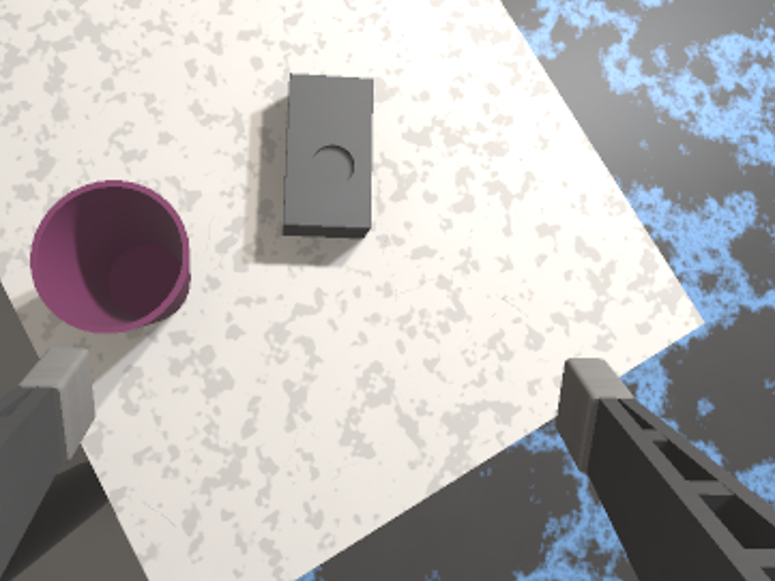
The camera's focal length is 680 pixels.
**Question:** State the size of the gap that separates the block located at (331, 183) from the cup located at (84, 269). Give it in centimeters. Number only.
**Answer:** 5.3

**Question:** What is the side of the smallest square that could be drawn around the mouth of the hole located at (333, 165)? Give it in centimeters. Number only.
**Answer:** 2.4

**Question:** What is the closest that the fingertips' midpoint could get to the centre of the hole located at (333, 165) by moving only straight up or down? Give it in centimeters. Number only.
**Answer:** 11.7

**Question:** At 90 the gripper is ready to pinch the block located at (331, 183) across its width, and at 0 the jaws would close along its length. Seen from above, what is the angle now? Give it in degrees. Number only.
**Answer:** 89

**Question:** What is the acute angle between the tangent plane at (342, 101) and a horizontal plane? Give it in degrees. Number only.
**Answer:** 0

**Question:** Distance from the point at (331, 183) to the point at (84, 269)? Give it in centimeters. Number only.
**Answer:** 13.9

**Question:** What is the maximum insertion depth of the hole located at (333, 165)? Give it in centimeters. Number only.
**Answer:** 0.3

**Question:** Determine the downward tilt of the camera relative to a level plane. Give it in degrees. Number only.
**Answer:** 78

